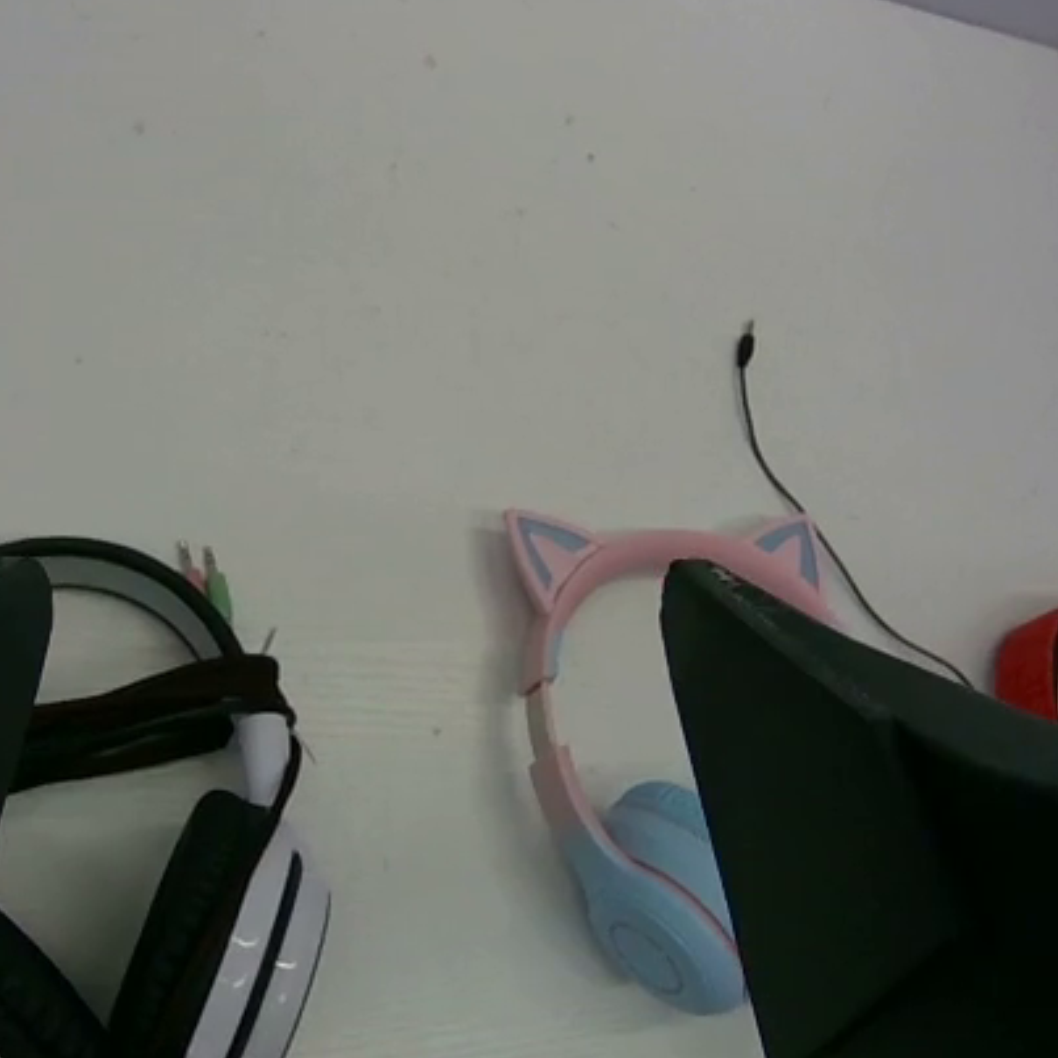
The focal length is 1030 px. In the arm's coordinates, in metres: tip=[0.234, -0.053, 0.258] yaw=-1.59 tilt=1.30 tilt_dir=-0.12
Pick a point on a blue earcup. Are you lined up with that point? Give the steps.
Blue earcup: at (652, 922)
Spot straight below the gripper: (147, 765)
Offset right in the picture ≈ 0.184 m
Offset up in the picture ≈ -0.053 m
Picture right, in the arm's axes = (cos(yaw), sin(yaw)) = (cos(-1.59), sin(-1.59)) = (-0.019, -1.000)
Picture up, in the arm's axes = (-sin(yaw), cos(yaw)) = (1.000, -0.019)
Move = offset right × picture right + offset up × picture up = 0.184 × (-0.019, -1.000) + (-0.053) × (1.000, -0.019) = (-0.056, -0.183) m
New position = tip + move = (0.234, -0.053) + (-0.056, -0.183) = (0.178, -0.236) m
Length of the move = √((-0.056)² + (-0.183)²) = 0.191 m
Lined up (within 0.02 m)? 0.191 ≥ 0.02, so no
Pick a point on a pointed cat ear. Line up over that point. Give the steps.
Pointed cat ear: at (552, 550)
Spot straight below the gripper: (147, 765)
Offset right in the picture ≈ 0.170 m
Offset up in the picture ≈ 0.100 m
Picture right, in the arm's axes = (cos(yaw), sin(yaw)) = (cos(-1.59), sin(-1.59)) = (-0.019, -1.000)
Picture up, in the arm's axes = (-sin(yaw), cos(yaw)) = (1.000, -0.019)
Move = offset right × picture right + offset up × picture up = 0.170 × (-0.019, -1.000) + 0.100 × (1.000, -0.019) = (0.097, -0.172) m
New position = tip + move = (0.234, -0.053) + (0.097, -0.172) = (0.331, -0.225) m
Length of the move = √(0.097² + (-0.172)²) = 0.197 m
Lined up to begin with (within 0.02 m)? 0.197 ≥ 0.02, so no
